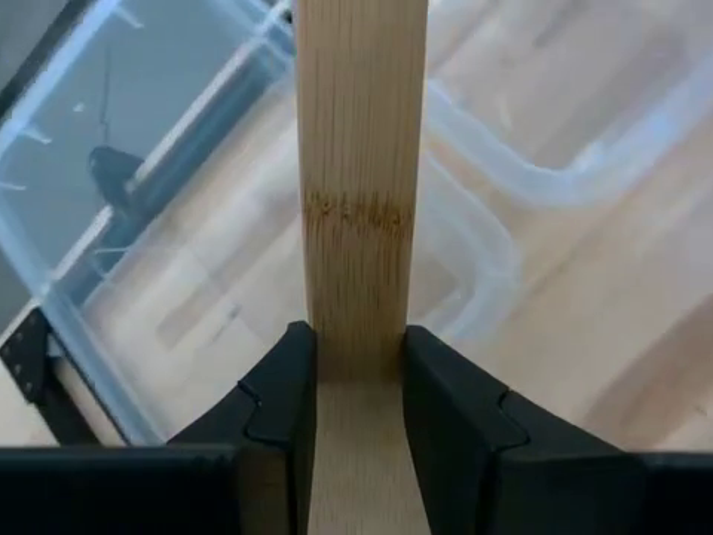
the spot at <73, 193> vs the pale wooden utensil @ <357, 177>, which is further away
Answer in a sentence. That would be the spot at <73, 193>.
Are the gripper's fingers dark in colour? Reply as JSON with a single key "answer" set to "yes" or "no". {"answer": "yes"}
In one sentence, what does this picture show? It shows a black gripper with a flat strip of pale wood between its fingers, above blurry clear plastic containers on a wooden surface.
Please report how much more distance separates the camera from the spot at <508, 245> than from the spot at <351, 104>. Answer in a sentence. It's 24.8 cm deeper.
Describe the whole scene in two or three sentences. A flat, pale wooden piece that looks like bamboo runs down the middle of the view, between two black gripper fingers. Behind it, out of focus, are clear plastic containers on a light wooden surface. A black bracket-like part is visible at the left edge.
